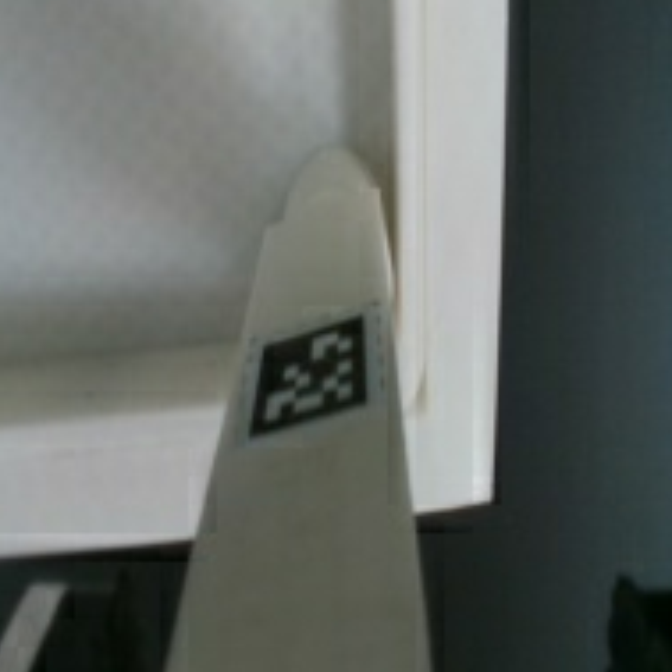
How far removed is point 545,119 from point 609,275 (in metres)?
0.040

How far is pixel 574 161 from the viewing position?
0.595 feet

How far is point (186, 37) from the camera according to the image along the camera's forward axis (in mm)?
170

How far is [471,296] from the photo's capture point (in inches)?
6.35

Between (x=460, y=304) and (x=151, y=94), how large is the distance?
10.1cm

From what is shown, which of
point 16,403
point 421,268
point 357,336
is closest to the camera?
point 357,336

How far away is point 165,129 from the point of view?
0.177 metres

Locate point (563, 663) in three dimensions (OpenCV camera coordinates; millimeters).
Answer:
(93, 75, 231)

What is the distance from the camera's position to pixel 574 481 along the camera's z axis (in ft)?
0.690

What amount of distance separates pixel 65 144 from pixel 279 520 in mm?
136

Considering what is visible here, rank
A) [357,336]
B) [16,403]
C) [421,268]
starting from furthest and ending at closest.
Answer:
[16,403]
[421,268]
[357,336]

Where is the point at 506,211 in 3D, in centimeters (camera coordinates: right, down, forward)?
(5.6, -2.3, 18.5)

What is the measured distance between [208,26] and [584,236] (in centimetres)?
12.7

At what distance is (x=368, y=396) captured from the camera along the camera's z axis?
0.091 meters

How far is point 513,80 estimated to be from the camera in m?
0.175

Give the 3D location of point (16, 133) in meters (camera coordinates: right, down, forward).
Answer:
(-0.100, -0.036, 0.176)

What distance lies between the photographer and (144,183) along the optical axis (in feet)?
0.593

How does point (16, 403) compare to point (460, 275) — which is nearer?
point (460, 275)

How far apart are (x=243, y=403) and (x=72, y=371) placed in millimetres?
117

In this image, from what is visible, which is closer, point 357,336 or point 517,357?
point 357,336

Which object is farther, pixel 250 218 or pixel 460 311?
pixel 250 218

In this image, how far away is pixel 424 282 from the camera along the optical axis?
161 mm

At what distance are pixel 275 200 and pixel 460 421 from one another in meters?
0.071
